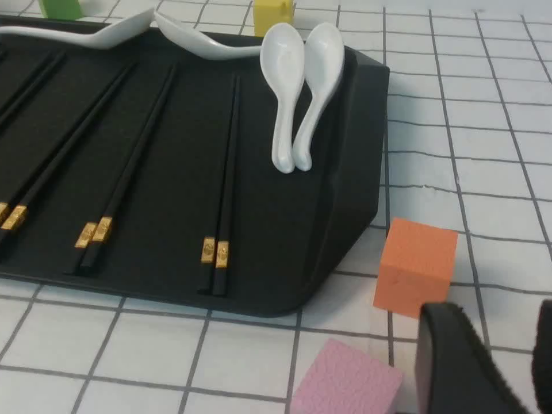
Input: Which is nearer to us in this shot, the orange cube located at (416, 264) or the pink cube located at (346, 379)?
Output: pink cube
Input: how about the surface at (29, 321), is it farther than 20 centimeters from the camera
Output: Yes.
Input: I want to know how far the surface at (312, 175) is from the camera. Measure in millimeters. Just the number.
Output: 377
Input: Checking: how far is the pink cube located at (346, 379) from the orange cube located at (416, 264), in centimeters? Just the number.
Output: 7.2
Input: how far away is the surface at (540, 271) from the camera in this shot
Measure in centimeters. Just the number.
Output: 31.2
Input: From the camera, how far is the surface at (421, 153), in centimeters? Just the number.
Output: 40.2
